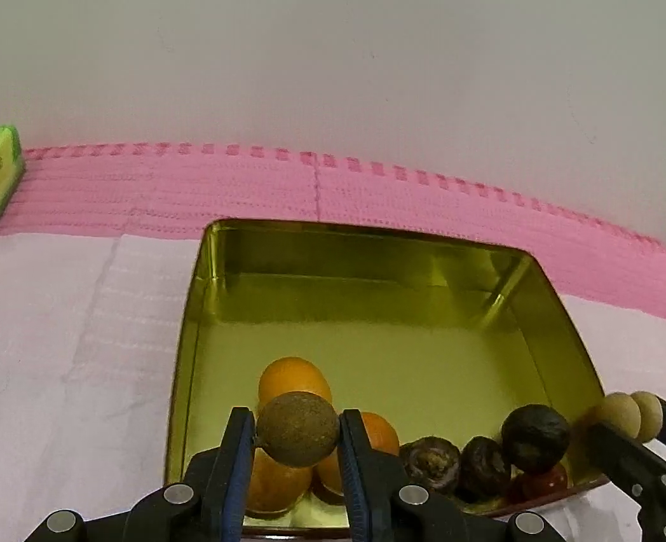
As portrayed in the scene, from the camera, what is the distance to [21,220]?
0.892 ft

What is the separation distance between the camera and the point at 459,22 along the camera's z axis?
0.316 meters

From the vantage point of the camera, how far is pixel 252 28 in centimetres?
31.6

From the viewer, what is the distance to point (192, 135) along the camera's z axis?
15.08 inches

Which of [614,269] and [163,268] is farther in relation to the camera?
[614,269]

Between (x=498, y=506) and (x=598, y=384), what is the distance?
0.094 metres

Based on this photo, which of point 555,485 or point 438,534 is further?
point 555,485

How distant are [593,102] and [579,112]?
0.98 inches

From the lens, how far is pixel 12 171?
293 millimetres

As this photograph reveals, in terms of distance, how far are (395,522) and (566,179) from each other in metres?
0.490

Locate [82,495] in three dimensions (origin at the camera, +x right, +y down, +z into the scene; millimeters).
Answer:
(-120, 107, 137)

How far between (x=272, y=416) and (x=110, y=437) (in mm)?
121

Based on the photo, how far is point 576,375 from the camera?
0.690ft

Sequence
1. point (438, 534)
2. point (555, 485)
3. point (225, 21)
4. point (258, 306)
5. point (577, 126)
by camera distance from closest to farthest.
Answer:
point (438, 534) < point (555, 485) < point (258, 306) < point (225, 21) < point (577, 126)

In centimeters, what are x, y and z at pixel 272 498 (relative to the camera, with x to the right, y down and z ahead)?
(-2.4, 9.4, 14.1)

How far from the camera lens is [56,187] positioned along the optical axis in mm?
310

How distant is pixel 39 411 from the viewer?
0.529 feet

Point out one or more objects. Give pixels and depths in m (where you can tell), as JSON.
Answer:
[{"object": "pink cloth", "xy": [228, 186], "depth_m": 0.341}, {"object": "brown round fruit", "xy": [298, 429], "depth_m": 0.103}, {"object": "gold tin", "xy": [190, 332]}]
